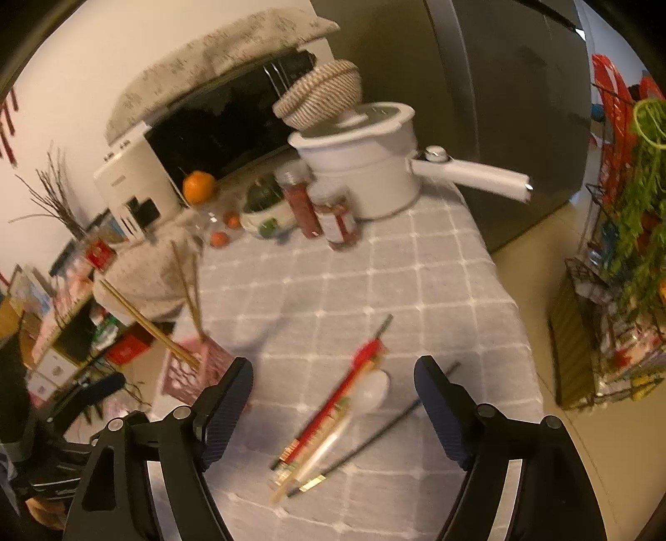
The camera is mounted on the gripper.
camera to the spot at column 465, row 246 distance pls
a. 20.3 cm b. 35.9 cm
b.

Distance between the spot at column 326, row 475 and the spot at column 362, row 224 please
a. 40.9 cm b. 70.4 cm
a.

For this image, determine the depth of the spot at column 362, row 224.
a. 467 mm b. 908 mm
a.

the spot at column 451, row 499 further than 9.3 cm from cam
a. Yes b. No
a.

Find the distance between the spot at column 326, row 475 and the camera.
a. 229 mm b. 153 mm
a.

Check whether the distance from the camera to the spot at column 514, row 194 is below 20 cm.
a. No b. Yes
a.

